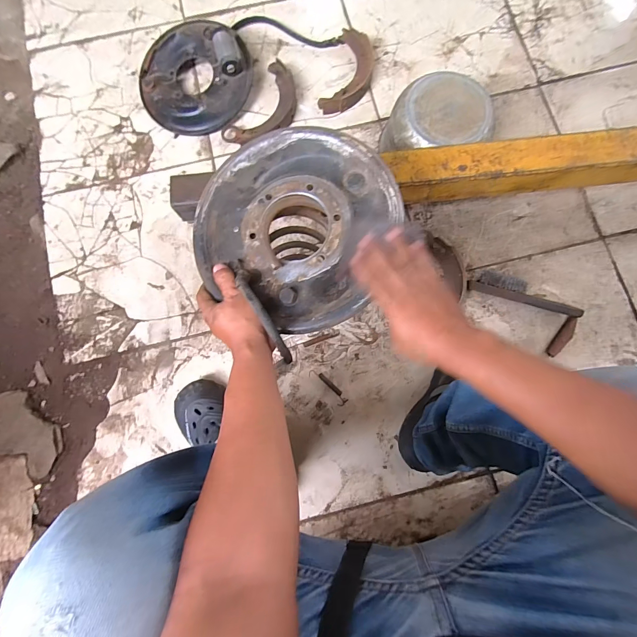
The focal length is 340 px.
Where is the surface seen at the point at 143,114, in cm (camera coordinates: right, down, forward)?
(-41.3, -48.1, 79.4)

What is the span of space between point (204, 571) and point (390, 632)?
0.573 feet

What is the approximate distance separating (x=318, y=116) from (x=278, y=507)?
2.649 ft

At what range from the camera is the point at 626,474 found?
240 mm

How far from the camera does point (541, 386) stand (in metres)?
0.282

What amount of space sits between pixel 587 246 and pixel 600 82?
0.405 meters

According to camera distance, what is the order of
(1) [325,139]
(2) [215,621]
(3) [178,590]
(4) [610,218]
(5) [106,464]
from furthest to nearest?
(4) [610,218]
(5) [106,464]
(1) [325,139]
(3) [178,590]
(2) [215,621]

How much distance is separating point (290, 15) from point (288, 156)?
647 millimetres

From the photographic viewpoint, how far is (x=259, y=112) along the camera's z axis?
79.0 centimetres

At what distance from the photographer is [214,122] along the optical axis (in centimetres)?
77.1

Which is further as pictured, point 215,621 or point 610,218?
point 610,218

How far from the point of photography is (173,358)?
709 millimetres

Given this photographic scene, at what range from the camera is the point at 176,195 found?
0.581 meters

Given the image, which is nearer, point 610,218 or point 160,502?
point 160,502

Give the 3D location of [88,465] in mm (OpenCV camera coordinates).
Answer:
(-459, 293, 673)

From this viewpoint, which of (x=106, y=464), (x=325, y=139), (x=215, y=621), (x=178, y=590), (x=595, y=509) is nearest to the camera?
(x=215, y=621)

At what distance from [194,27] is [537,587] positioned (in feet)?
3.618

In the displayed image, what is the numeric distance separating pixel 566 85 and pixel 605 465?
92.7cm

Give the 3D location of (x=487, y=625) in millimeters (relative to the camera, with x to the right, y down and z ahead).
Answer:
(140, 255, 277)

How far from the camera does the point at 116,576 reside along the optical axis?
220 mm

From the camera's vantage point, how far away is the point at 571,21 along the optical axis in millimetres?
806

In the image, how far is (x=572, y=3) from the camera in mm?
810

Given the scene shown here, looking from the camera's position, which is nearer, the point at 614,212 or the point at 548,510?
the point at 548,510
